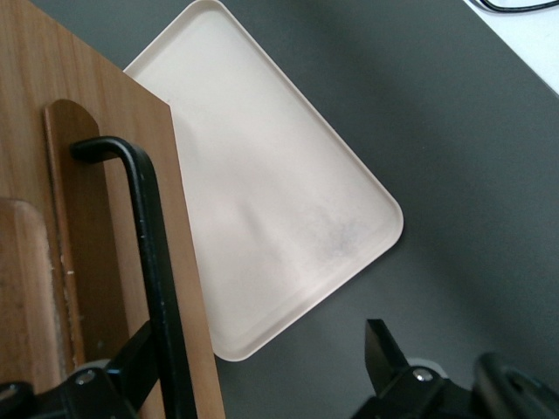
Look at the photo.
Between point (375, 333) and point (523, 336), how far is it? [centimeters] approx. 30.7 centimeters
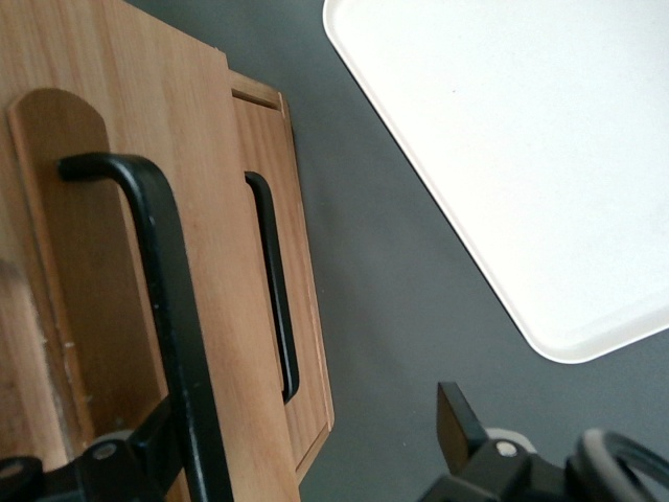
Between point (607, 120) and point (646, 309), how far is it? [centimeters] approx. 15.1 centimeters
